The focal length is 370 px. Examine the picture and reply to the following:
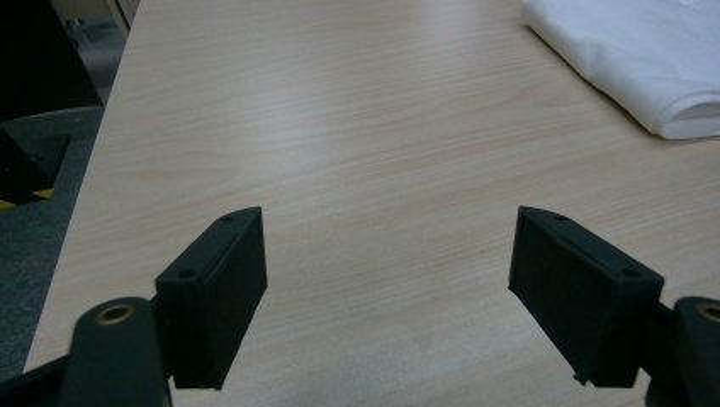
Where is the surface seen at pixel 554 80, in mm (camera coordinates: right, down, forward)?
(142, -90, 267)

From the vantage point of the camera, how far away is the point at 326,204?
0.604 feet

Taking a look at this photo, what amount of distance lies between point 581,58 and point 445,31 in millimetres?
118

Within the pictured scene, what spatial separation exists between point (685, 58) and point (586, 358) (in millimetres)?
273

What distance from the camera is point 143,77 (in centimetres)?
28.2

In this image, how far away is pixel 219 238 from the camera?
8.1 cm

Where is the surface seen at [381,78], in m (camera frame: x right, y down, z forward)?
(0.016, -0.093, 0.273)

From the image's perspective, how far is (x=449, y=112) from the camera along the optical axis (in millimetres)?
239

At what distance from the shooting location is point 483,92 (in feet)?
0.841

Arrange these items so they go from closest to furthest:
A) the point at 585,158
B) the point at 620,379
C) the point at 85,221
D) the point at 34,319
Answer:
the point at 620,379, the point at 85,221, the point at 585,158, the point at 34,319

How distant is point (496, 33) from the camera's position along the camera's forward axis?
12.92 inches

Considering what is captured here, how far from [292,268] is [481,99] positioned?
176 millimetres

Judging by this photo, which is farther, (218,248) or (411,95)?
(411,95)

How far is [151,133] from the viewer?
23.0cm

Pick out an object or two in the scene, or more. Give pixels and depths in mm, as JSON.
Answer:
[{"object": "cloth", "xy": [632, 55], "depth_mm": 247}]

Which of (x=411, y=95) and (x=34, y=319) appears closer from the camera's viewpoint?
(x=411, y=95)

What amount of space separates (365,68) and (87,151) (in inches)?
55.32

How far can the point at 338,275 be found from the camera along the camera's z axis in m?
0.155
